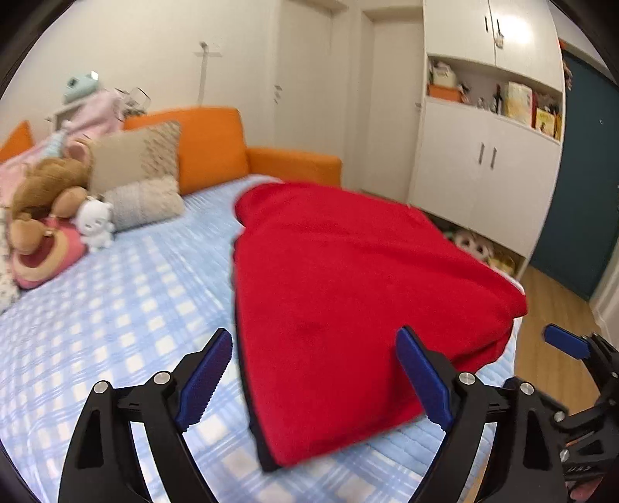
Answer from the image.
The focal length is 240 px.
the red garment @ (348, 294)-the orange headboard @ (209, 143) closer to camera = The red garment
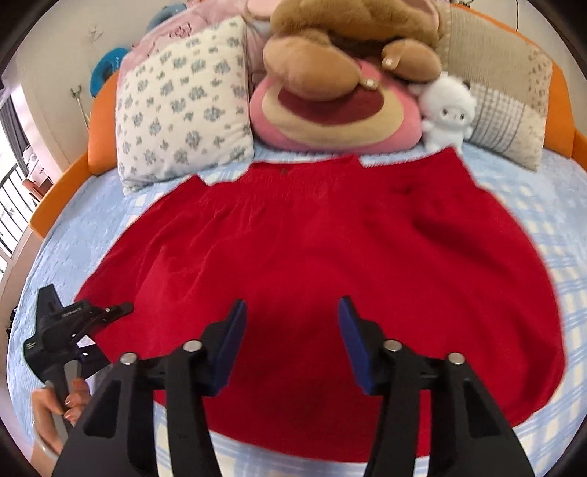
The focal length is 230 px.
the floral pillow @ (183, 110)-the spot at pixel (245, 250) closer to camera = The spot at pixel (245, 250)
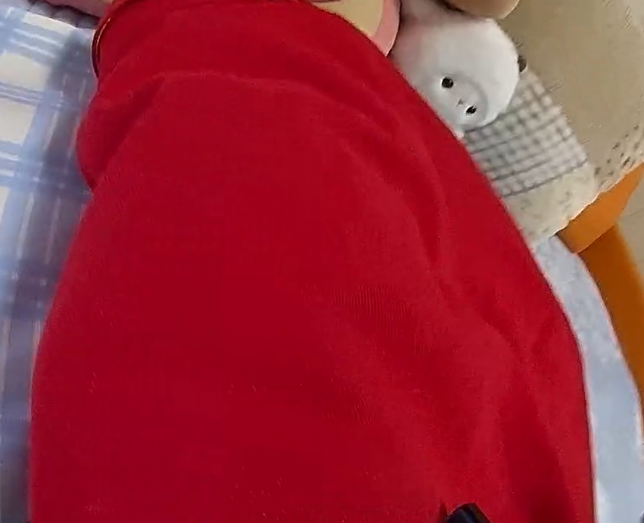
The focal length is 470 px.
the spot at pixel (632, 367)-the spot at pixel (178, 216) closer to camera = The spot at pixel (178, 216)
